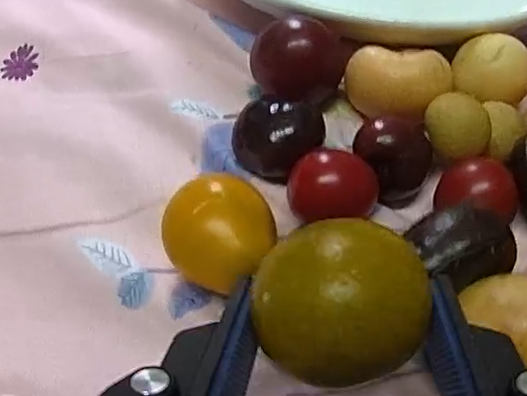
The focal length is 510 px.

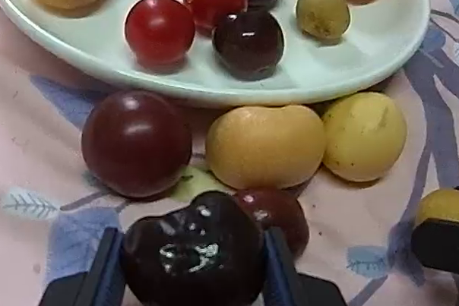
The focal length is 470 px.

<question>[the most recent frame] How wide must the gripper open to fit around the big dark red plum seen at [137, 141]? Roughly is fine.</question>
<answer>Approximately 40mm</answer>
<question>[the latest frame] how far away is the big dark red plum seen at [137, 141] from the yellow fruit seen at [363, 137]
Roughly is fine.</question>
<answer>Approximately 87mm</answer>
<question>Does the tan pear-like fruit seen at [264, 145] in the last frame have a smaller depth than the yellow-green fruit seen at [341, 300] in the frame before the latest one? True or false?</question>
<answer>False</answer>
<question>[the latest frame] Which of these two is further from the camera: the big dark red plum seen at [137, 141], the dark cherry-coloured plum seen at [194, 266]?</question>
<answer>The big dark red plum</answer>
